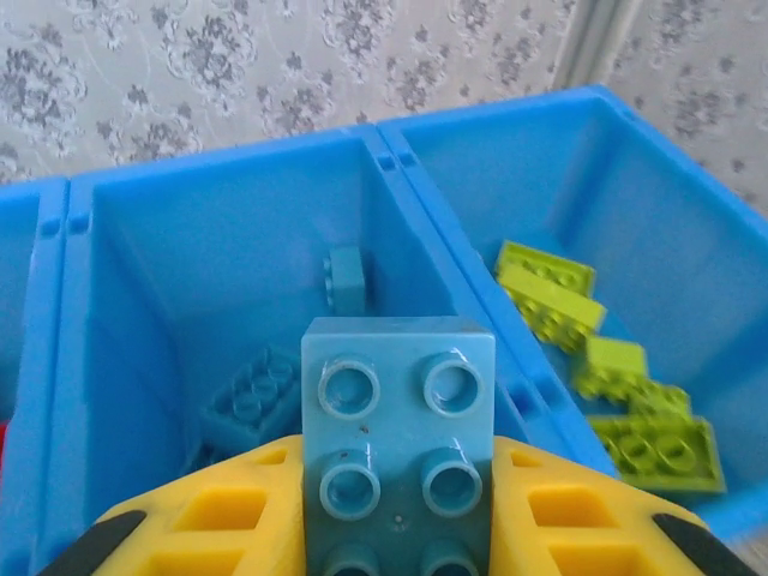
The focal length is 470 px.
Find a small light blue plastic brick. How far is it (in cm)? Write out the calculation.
Location: (399, 389)
Endpoints: (304, 446), (492, 446)
Span in pixels = 492 − 304 = 188 px
Real span ≈ 3.2 cm
Distance from the camera = focal length × real span / span in pixels = 470 × 3.2 / 188 = 8.0 cm
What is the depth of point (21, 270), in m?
0.233
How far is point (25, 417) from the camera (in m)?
0.147
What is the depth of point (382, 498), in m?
0.079
